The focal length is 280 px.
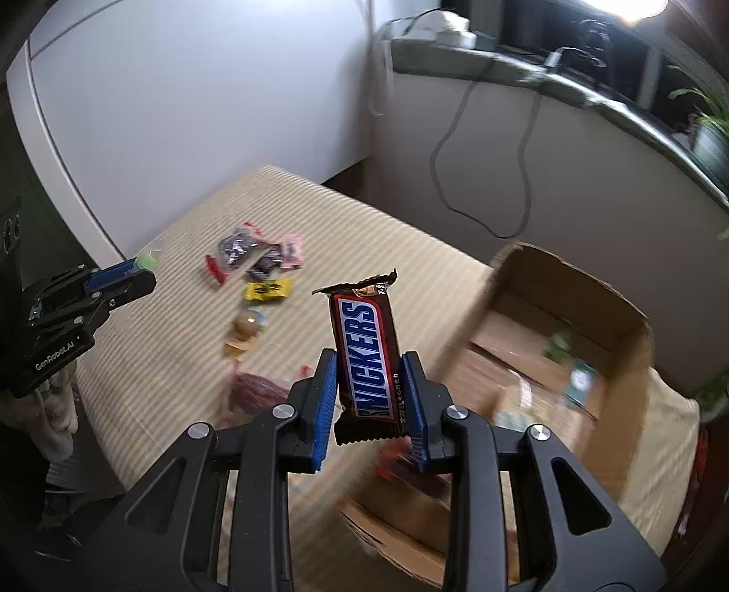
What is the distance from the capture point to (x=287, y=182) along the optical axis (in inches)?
15.74

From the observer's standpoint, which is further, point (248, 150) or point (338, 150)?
point (338, 150)

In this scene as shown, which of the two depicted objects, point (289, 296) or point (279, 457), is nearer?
point (279, 457)

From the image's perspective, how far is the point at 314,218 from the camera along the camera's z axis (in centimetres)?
34.5

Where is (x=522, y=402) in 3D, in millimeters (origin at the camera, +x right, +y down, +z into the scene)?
(112, 83, 167)

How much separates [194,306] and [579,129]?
627 mm

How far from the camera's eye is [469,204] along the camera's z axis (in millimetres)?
578

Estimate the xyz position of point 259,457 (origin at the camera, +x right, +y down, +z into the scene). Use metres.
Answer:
(-0.027, 0.043, 0.058)

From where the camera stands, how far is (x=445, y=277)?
28.4 cm

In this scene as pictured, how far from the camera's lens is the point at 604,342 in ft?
0.681

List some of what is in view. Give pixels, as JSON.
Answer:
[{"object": "box", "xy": [633, 364]}]

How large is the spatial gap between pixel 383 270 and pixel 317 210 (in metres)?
0.133

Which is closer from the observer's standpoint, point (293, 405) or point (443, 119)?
point (293, 405)

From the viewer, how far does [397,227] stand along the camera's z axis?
0.330 m

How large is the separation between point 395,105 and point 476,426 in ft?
2.109

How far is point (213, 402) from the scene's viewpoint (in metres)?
0.209

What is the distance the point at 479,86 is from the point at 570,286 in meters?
0.411

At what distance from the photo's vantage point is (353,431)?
10.6 centimetres
